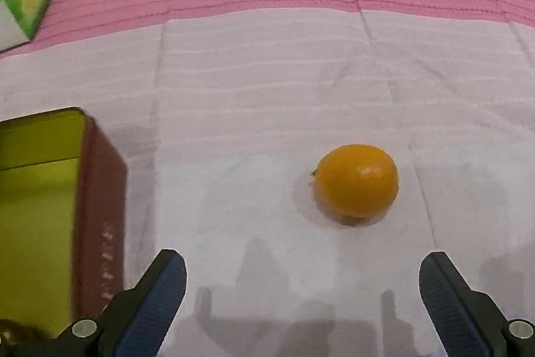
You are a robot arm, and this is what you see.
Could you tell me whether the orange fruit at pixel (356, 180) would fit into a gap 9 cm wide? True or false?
True.
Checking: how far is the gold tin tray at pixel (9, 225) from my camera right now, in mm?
Approx. 168 mm.
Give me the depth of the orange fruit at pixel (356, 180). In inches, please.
Approx. 6.3 in.
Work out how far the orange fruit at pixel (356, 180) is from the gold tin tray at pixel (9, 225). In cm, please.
Approx. 21.2 cm.
